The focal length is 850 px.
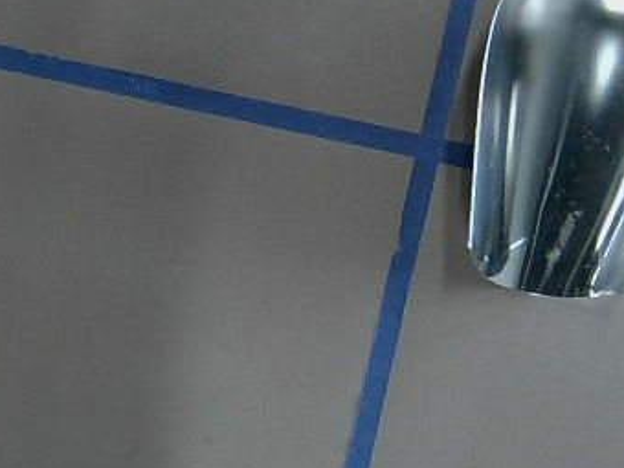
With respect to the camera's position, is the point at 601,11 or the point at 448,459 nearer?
the point at 601,11

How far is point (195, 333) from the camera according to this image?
0.352 m

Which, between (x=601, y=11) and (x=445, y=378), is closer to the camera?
(x=601, y=11)

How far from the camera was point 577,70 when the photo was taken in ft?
1.080

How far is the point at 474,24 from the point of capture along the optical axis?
14.02 inches

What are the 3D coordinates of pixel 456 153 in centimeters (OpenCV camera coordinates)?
(5.9, -3.3, 35.8)

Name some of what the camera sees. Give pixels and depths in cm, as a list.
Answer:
- metal scoop [608,101]: 33.1 cm

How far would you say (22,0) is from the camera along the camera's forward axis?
0.340 m

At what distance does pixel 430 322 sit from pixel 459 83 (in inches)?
3.90

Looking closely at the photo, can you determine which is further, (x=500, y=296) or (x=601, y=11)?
(x=500, y=296)

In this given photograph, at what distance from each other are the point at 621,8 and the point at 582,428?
0.168 meters

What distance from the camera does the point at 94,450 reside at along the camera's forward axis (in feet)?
1.149

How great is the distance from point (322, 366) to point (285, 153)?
0.294 ft

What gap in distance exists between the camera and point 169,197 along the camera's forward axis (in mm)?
348

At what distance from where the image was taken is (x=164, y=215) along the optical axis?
0.349 m

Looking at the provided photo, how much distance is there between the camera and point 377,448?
14.15 inches

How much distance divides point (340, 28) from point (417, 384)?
15.0 cm

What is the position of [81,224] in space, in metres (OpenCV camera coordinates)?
(-0.096, -0.004, 0.346)
